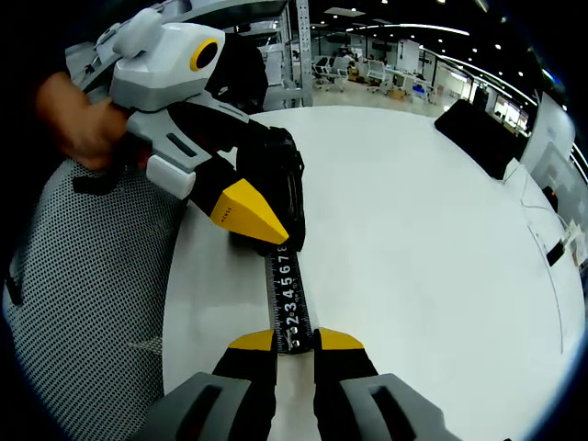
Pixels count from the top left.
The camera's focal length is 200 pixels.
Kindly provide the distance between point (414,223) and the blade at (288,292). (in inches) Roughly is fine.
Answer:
~6 inches.
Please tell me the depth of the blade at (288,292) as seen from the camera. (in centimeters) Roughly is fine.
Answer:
~12 centimeters.
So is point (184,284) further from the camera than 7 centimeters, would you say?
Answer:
Yep.
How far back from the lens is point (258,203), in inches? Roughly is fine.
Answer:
~5 inches.
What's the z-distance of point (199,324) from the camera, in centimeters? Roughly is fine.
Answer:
~13 centimeters.
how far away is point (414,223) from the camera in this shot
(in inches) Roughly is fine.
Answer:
~7 inches.
